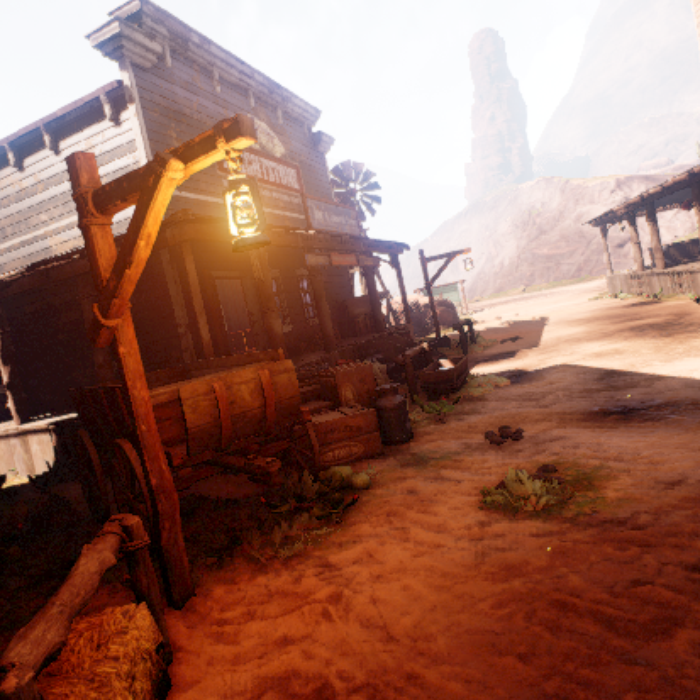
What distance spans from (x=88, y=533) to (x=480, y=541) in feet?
14.7

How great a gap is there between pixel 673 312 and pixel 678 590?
46.6 ft

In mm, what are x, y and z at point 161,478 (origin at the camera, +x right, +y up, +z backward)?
(-1396, -944, -3913)

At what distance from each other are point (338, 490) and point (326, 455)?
3.06 ft

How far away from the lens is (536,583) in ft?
11.3

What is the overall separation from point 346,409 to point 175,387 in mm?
2715

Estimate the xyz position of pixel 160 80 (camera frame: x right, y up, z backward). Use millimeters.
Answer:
(-4083, 5776, -11207)

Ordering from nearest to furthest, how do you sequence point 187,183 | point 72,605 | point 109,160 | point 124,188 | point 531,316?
1. point 72,605
2. point 124,188
3. point 109,160
4. point 187,183
5. point 531,316

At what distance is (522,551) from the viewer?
3891 millimetres

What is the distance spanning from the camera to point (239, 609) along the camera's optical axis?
374 cm

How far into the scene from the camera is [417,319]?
2669 cm

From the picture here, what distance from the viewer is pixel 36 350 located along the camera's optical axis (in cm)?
1219

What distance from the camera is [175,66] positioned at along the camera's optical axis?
11.8 m

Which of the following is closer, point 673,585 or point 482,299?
point 673,585

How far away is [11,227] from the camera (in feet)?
39.2

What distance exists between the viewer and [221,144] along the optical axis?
3.01 metres

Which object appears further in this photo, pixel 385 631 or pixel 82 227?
pixel 82 227

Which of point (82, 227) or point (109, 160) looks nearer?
point (82, 227)

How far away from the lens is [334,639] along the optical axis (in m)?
3.23

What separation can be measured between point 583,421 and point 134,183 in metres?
5.72

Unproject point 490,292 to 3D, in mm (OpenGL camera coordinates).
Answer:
(15247, 6440, -61052)

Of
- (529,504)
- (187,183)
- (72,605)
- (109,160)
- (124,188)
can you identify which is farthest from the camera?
(187,183)

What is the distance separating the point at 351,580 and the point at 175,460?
171cm
